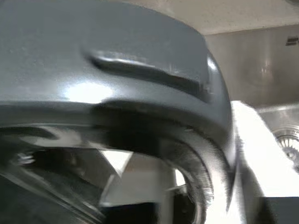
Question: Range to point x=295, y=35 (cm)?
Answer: Roughly 38.9 cm.

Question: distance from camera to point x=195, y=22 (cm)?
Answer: Point x=195, y=22 sits about 38.1 cm away.

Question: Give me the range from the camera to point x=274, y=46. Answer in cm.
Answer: About 40.4 cm.

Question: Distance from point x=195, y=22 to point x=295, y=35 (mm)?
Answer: approx 157 mm

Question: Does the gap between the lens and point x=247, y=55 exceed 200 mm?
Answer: Yes.

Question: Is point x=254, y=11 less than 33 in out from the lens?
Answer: Yes.

